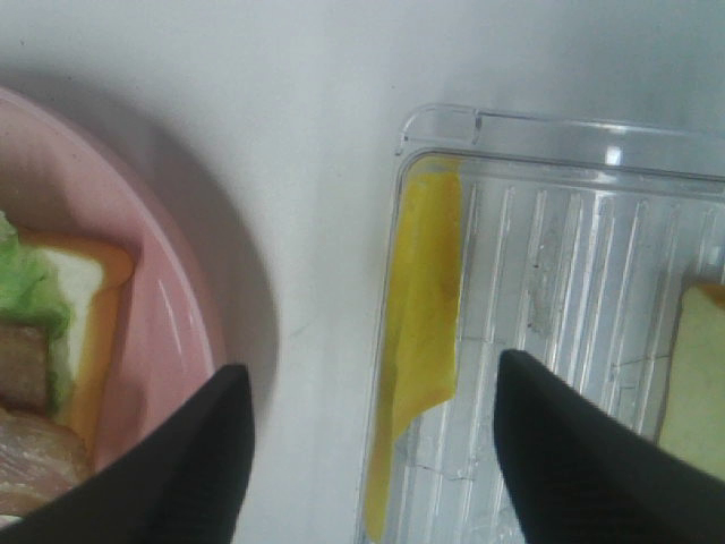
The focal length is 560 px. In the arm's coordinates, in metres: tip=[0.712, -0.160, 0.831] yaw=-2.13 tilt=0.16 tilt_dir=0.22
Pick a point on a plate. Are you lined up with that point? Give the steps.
Plate: pixel (64, 184)
Spot straight below the gripper: (384, 281)
Offset right in the picture ≈ -0.112 m
Offset up in the picture ≈ 0.032 m
Picture right, in the arm's axes = (cos(yaw), sin(yaw)) = (cos(-2.13), sin(-2.13)) = (-0.531, -0.848)
Picture up, in the arm's axes = (-sin(yaw), cos(yaw)) = (0.848, -0.531)
Move = offset right · picture right + offset up · picture up = -0.112 · (-0.531, -0.848) + 0.032 · (0.848, -0.531) = (0.087, 0.078) m
New position = tip + move = (0.712, -0.160) + (0.087, 0.078) = (0.799, -0.082) m
Length of the move = √(0.087² + 0.078²) = 0.117 m
Lined up (within 0.02 m)? 0.117 ≥ 0.02, so no
